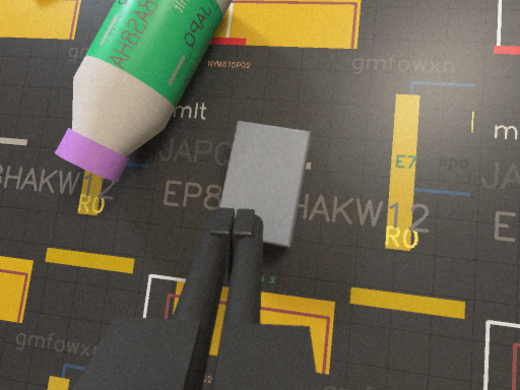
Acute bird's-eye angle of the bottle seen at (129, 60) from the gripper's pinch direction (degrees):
66 deg
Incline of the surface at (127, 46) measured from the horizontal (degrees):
13 deg
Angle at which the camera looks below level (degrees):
79 deg
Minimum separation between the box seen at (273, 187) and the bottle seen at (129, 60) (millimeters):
33 mm
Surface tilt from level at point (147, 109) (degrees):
62 deg
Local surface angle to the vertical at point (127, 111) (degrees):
41 deg
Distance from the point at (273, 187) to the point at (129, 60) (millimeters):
83 mm
